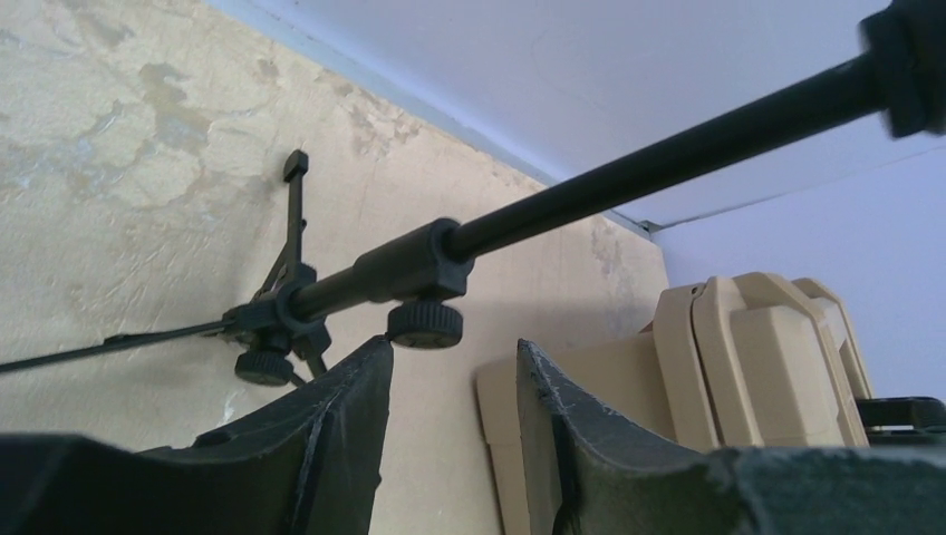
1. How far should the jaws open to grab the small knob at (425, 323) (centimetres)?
approximately 2.1 cm
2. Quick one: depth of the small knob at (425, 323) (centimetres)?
approximately 13.2 cm
